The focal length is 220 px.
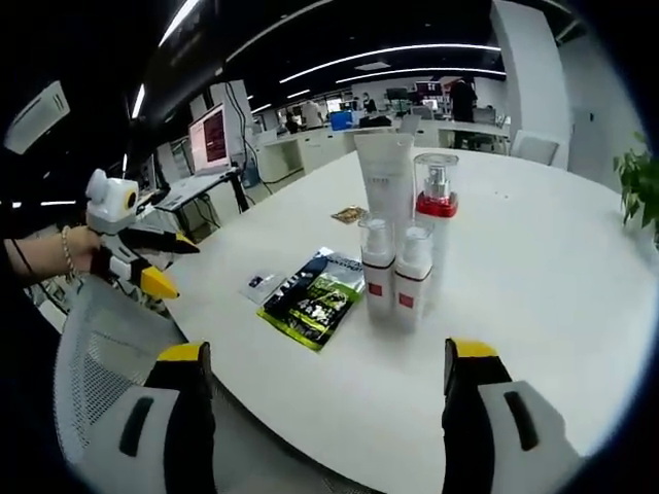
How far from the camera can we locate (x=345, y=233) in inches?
16.33

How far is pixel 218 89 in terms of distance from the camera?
10.408 feet

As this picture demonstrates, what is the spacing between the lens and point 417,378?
16.7cm

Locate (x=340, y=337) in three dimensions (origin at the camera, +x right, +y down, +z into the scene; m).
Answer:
(0.015, 0.101, 0.230)

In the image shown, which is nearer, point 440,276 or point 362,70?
point 440,276

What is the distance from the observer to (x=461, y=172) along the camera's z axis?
58.8 cm

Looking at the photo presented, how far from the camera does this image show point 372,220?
0.612ft

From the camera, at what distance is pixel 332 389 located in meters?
0.18

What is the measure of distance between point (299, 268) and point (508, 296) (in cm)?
31.8

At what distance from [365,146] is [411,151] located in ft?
0.15

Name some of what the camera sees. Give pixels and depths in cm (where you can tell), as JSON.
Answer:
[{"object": "white table", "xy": [535, 298]}, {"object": "bottles", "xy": [404, 239], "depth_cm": 16.4}]

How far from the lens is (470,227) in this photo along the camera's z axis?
1.114 ft

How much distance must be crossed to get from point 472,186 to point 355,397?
1.882 feet

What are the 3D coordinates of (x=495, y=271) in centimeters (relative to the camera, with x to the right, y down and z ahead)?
(24.2, 3.4, 24.3)

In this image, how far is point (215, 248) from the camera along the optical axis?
19.21 inches

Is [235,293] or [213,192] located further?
[213,192]

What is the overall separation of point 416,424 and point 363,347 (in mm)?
103
